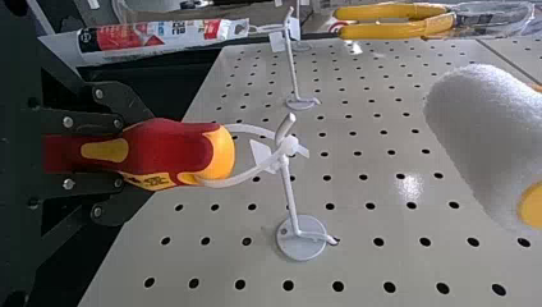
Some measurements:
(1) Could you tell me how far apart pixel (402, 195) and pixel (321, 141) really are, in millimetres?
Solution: 86 millimetres
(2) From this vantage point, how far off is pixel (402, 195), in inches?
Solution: 8.1 inches
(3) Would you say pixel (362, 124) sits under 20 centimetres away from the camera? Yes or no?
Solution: no
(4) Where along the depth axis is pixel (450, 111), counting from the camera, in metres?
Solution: 0.125 metres
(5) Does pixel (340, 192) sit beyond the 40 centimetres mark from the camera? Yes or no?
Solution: no
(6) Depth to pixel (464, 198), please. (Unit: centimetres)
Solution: 19.8 centimetres
